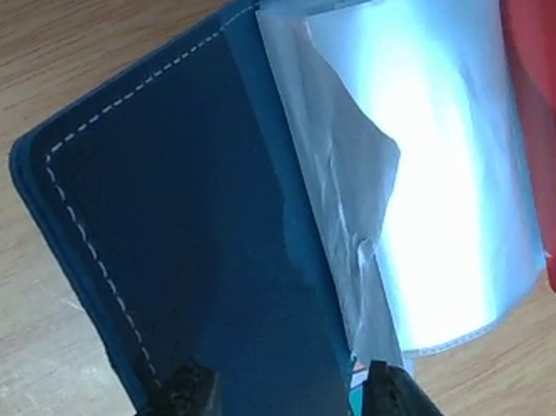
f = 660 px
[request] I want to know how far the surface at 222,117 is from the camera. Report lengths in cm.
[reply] 11.9
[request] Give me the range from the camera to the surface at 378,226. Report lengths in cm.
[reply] 15.1
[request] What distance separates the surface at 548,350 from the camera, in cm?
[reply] 21.5
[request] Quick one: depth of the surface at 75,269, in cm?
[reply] 8.4
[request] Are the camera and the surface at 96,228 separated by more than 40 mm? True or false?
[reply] true
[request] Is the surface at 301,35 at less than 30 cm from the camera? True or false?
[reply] true
